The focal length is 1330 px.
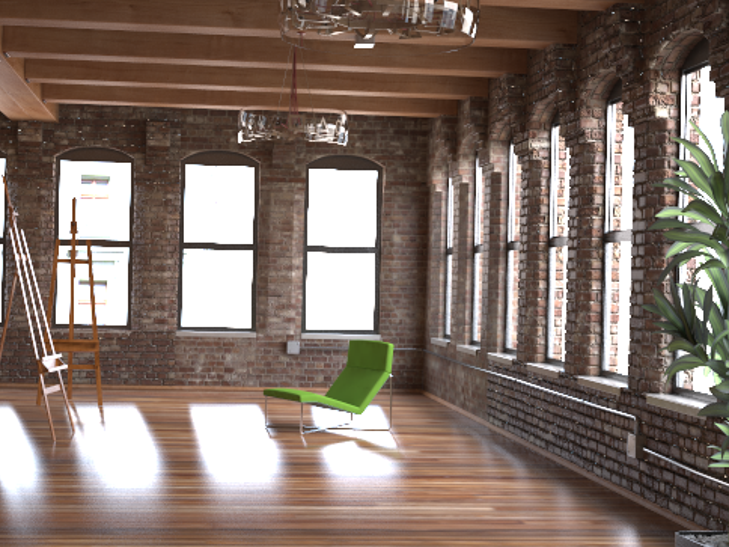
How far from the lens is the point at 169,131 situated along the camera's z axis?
50.8 ft

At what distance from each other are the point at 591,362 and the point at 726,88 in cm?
304

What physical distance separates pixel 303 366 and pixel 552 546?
9179mm

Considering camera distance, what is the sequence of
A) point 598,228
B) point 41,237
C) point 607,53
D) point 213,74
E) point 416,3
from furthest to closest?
1. point 41,237
2. point 213,74
3. point 598,228
4. point 607,53
5. point 416,3

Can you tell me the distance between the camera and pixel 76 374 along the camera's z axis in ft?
51.0

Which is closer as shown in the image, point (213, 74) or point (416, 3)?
point (416, 3)

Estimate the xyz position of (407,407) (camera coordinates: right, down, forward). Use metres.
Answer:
(0.45, 1.43, 14.19)

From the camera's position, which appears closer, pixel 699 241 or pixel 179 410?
pixel 699 241

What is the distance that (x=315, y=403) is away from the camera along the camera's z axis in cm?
1170

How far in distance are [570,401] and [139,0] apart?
4.28 meters

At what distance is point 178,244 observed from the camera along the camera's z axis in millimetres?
15796

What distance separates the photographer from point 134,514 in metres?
7.46

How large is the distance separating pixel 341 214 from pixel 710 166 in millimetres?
10983

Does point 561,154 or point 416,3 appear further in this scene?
point 561,154

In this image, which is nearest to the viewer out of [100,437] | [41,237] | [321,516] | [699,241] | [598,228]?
[699,241]

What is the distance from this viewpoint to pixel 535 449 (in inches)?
424

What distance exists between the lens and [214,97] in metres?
13.9

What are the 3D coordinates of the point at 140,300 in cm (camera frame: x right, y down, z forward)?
(-264, 32, 1567)

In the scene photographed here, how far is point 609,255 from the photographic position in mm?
9660

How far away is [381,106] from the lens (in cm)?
1411

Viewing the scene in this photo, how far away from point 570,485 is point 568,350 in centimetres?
134

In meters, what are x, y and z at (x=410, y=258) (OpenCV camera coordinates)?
(0.55, -0.18, 16.08)

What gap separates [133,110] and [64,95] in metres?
1.97
